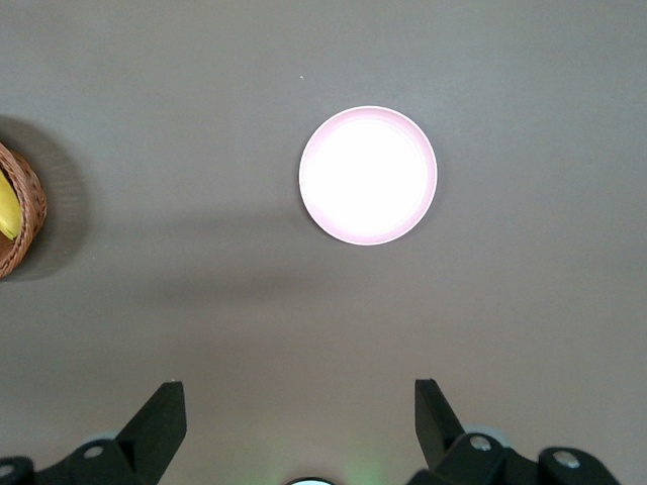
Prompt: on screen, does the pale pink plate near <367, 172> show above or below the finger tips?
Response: above

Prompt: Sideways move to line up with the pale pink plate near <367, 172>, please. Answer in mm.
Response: right: 75 mm

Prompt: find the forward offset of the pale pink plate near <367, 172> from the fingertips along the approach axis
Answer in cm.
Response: 42.0 cm

